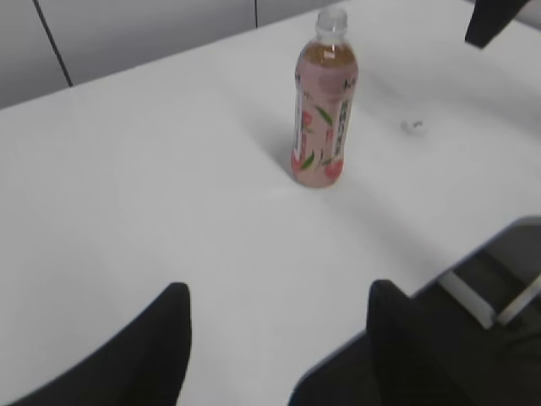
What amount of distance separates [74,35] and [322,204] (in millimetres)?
531

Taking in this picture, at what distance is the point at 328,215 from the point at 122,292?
0.23m

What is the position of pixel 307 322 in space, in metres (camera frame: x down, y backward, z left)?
(0.125, -0.389, -0.034)

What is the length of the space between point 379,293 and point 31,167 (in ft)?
1.80

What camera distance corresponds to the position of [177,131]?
23.03 inches

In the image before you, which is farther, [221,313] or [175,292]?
[221,313]

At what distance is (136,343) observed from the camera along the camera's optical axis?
8.5 centimetres

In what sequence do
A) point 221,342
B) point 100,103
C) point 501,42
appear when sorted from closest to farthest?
point 221,342
point 100,103
point 501,42

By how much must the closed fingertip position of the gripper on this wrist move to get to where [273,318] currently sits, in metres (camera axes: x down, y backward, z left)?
(0.087, -0.272, 0.000)

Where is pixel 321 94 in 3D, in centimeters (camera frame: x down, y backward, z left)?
(-9.2, -40.6, -5.0)

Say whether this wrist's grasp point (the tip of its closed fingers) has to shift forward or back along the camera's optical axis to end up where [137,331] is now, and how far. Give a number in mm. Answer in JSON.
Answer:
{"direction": "back", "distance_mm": 29}

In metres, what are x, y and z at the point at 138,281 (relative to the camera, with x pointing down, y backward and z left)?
(0.093, -0.422, 0.134)

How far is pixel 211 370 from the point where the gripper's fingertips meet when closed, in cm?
27.6

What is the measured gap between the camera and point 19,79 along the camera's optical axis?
702mm

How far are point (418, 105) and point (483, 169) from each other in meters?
0.14

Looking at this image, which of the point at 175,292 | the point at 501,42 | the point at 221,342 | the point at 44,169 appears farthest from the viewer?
the point at 501,42

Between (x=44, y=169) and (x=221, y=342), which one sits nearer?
(x=221, y=342)

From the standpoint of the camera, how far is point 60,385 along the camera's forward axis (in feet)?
0.24

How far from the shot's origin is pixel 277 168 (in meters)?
0.53

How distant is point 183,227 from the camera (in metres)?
0.47

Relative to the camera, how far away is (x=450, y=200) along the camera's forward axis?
19.21 inches

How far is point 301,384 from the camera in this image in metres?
0.36

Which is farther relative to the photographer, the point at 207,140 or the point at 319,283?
the point at 207,140

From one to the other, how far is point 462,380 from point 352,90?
1.202ft

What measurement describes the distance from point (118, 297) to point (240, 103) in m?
0.34

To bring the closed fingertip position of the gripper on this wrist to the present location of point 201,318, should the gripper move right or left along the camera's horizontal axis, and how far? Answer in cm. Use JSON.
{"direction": "left", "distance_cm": 6.8}

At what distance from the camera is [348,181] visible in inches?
20.16
